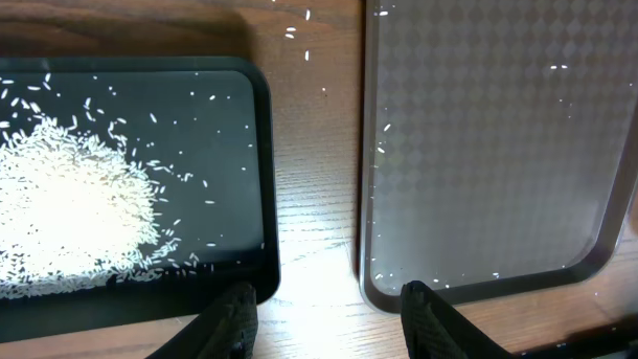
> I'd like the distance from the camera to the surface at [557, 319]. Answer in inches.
16.1 inches
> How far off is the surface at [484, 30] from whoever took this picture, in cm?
27.3 centimeters
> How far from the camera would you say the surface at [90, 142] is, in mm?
242 millimeters
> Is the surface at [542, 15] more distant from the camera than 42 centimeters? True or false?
False
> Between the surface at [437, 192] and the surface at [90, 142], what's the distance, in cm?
28.3 centimeters
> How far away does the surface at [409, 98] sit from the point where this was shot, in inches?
11.0 inches
